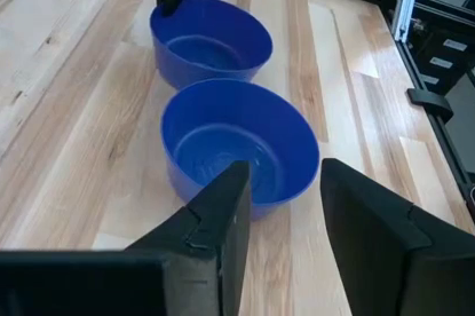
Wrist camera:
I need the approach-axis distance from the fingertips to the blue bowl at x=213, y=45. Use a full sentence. The fingertips would draw even with the blue bowl at x=213, y=45 after a forward move of 317 millimeters.
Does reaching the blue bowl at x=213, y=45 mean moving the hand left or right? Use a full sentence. The side of the gripper that the blue bowl at x=213, y=45 is on is the left.
